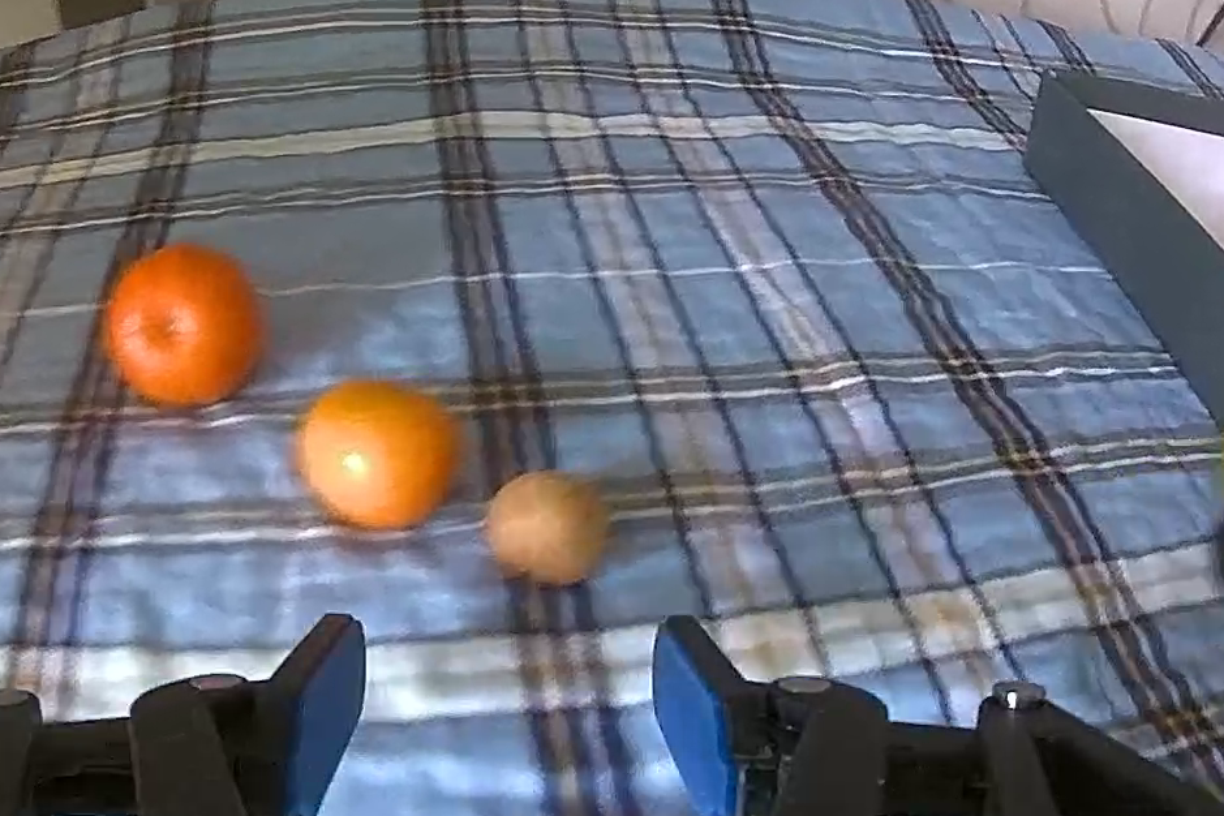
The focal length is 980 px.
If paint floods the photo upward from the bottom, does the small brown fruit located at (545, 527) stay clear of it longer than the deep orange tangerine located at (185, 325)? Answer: no
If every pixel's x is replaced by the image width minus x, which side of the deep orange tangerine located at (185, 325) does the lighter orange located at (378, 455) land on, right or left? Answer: left
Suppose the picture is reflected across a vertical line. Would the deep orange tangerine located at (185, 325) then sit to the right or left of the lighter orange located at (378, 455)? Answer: right
